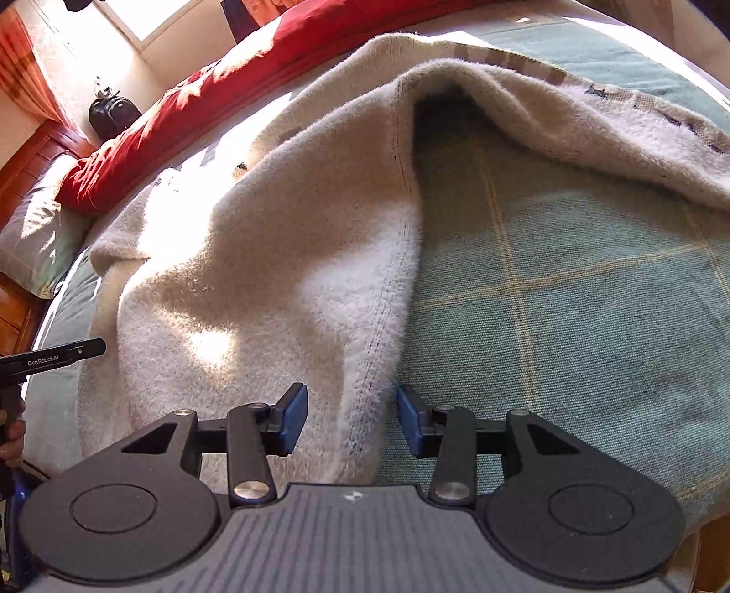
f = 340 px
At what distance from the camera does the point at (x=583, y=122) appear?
About 18.5 centimeters from the camera.

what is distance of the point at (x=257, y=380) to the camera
23.0 centimeters.

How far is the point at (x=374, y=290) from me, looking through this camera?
Somewhere near 20.1 centimeters.

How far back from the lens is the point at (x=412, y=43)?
27.0 centimeters from the camera.

